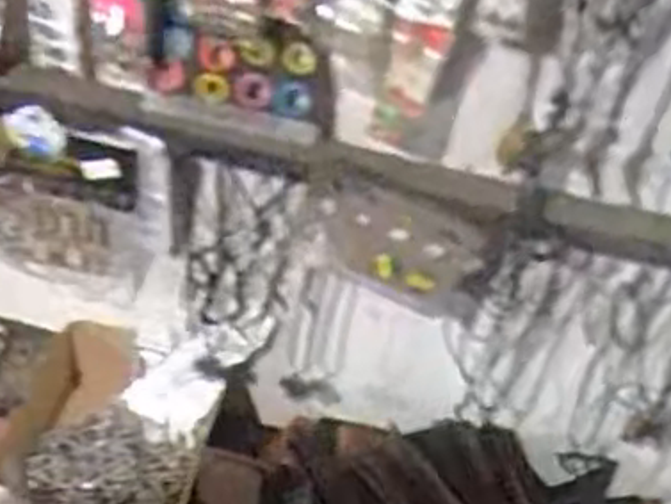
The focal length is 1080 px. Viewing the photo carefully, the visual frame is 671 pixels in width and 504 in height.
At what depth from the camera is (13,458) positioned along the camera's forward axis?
98.8 cm

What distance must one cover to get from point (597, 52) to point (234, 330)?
437 millimetres

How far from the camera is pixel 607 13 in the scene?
747mm

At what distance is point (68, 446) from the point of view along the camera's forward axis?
40.20 inches

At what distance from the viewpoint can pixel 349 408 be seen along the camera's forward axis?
1090 millimetres

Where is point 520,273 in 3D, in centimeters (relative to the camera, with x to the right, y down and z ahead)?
(14.9, 1.8, 91.4)

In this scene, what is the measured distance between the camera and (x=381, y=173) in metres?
0.862

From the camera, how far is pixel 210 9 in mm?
811

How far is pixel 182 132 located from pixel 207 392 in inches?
11.13

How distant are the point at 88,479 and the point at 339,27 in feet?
1.649

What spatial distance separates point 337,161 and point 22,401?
42.6 centimetres

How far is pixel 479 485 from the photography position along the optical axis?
102.2cm

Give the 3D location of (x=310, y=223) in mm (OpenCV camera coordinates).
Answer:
(-22, -23, 898)

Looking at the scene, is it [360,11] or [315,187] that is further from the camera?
[315,187]

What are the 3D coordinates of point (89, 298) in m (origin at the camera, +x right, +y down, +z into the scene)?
(-0.251, 0.047, 1.080)

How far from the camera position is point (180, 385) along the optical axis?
1043mm

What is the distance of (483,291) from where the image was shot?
93.5 centimetres

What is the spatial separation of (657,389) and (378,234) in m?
0.285

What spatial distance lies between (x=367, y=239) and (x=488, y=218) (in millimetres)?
100
